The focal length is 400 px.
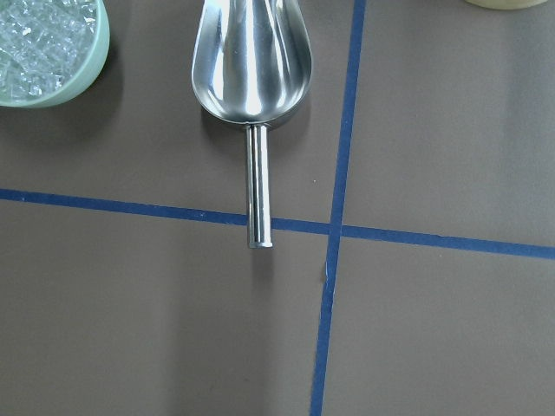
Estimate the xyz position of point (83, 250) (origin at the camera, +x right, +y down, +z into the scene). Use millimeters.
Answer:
(-177, 39, 365)

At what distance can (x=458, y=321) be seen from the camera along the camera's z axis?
338 mm

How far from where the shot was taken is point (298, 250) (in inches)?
13.80

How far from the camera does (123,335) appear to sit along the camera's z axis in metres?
0.359

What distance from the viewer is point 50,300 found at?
36.5 cm

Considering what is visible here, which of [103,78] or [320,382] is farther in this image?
[103,78]

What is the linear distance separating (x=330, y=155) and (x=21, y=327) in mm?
322

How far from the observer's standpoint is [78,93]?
0.337 metres

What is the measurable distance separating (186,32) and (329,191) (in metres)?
0.194

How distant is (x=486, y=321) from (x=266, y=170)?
22.4 cm

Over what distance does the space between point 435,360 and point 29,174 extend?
1.306ft

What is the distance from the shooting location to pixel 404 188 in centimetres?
34.5

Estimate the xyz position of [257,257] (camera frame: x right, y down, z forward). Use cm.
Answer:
(-1.8, 4.5, 35.3)

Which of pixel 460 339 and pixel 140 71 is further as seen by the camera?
pixel 140 71

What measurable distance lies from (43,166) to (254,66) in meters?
0.216

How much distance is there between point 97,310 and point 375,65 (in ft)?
1.085

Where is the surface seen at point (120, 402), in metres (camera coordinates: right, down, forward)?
(-0.141, 0.175, 0.357)

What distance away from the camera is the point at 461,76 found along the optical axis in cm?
34.5

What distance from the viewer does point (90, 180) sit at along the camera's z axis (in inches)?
14.43

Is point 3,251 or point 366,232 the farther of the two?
point 3,251

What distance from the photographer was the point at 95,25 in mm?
329
